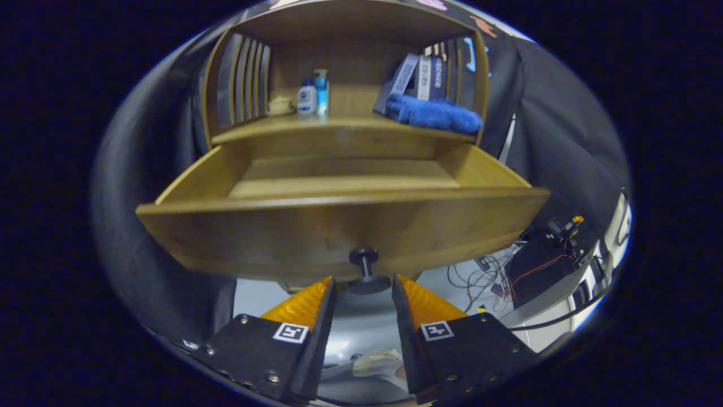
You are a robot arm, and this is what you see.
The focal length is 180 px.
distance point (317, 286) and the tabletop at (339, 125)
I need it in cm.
26.8 cm

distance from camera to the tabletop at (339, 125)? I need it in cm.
27.1 cm

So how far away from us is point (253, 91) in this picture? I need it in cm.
33.8 cm

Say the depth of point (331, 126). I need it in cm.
27.1 cm

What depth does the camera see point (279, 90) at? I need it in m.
0.442 m

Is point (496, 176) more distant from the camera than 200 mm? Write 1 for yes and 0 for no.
1

